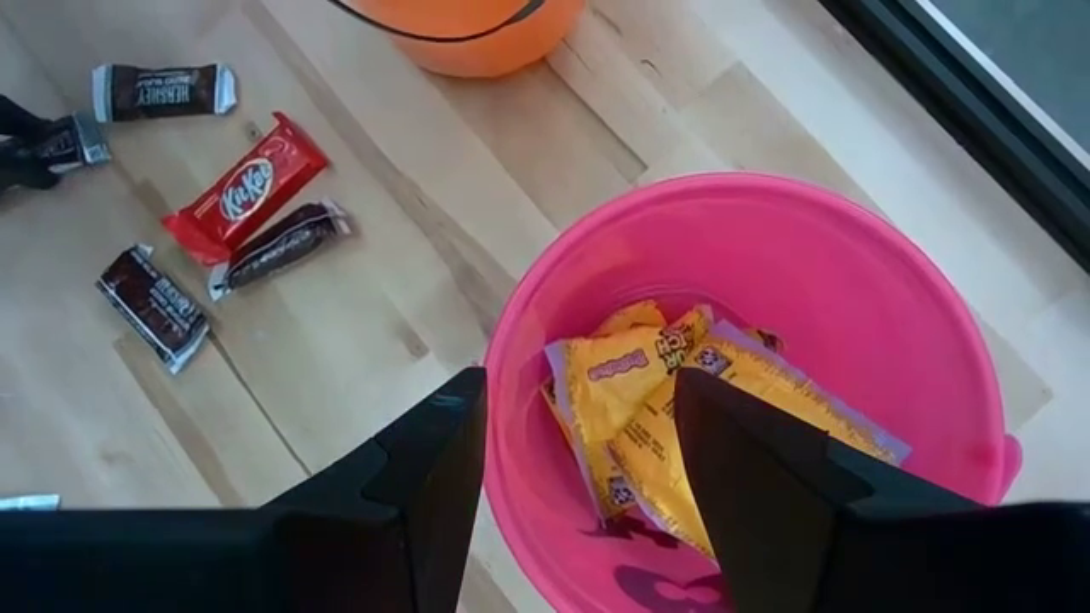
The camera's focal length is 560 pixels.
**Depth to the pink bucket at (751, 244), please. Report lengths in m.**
0.193 m.

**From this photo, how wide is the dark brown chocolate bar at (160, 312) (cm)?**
3.0 cm.

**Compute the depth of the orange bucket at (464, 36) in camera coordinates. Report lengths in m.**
0.206 m.

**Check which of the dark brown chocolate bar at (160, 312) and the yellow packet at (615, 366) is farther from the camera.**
The dark brown chocolate bar.

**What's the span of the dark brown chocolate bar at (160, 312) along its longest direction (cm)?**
6.5 cm.

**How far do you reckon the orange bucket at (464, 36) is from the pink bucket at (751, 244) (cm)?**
13.0 cm.

